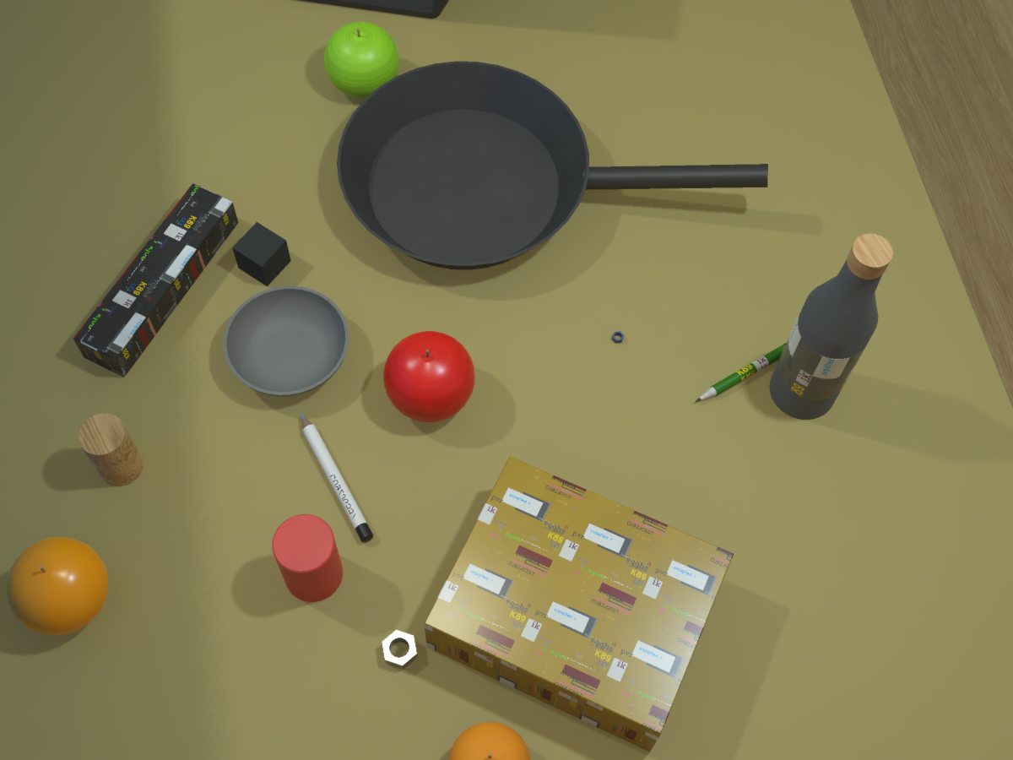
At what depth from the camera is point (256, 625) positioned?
105.2 centimetres

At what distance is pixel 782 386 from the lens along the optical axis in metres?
1.126

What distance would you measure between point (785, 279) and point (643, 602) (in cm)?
38.0

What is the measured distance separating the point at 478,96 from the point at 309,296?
28.5cm

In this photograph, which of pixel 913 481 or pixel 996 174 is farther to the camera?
pixel 996 174

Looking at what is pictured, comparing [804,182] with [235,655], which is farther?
[804,182]

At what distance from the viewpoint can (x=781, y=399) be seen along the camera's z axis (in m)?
1.142

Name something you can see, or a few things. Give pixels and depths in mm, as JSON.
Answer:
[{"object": "cylinder", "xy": [307, 557], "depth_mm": 1000}, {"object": "box", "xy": [578, 602], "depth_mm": 998}]

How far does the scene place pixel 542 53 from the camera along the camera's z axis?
133.8 centimetres

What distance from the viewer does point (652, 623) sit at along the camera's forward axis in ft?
3.252

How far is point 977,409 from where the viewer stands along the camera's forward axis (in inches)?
45.62

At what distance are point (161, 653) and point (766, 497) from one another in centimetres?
52.4

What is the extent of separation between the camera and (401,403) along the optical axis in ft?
3.596

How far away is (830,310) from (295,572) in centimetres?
46.7

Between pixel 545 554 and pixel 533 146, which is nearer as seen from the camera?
pixel 545 554

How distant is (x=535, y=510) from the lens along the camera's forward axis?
3.386ft

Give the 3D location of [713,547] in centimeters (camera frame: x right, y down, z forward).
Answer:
(16.5, 13.3, 102.1)

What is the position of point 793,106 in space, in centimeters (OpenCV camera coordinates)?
(29.4, -28.0, 131.4)
